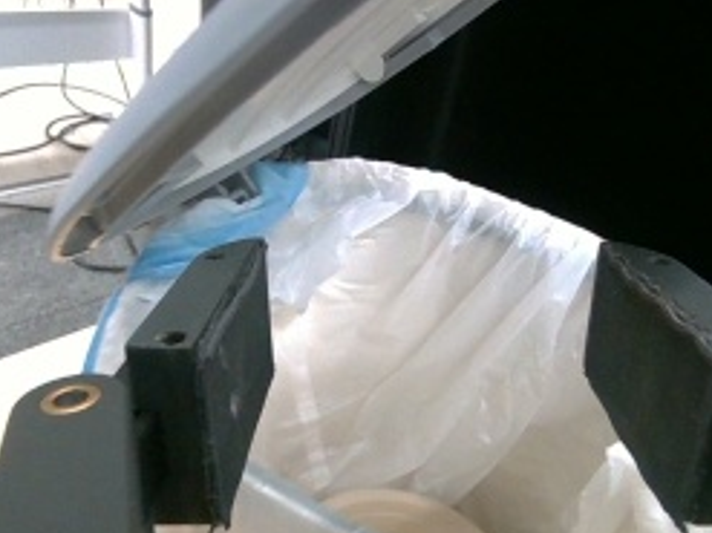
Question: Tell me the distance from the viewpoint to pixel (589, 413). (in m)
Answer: approximately 0.273 m

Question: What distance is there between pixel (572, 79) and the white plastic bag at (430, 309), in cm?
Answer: approximately 83.1 cm

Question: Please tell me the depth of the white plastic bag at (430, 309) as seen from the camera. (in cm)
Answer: approximately 30.0 cm

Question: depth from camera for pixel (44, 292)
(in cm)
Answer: approximately 146.6 cm

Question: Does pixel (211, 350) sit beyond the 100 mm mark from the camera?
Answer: no

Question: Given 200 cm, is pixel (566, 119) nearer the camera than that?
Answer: yes

